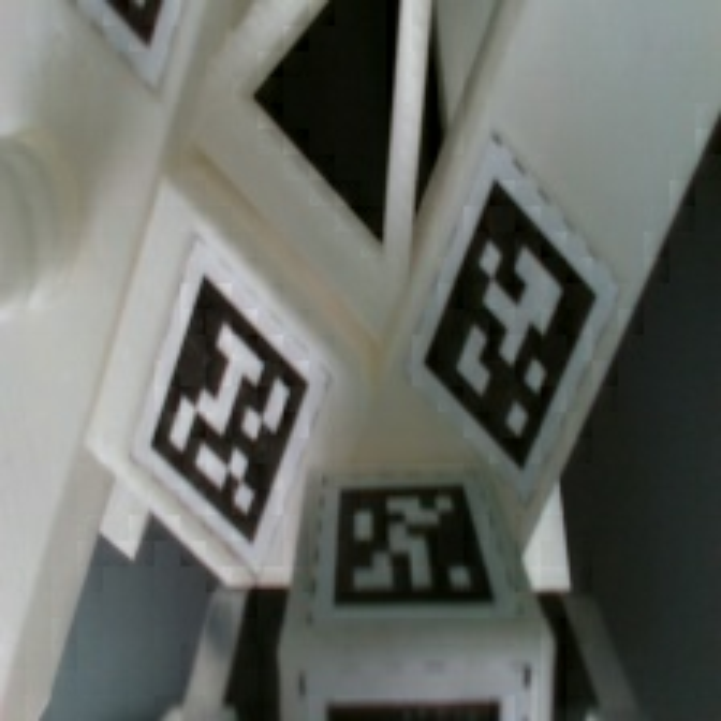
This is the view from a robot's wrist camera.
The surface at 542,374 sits 8.5 centimetres from the camera.
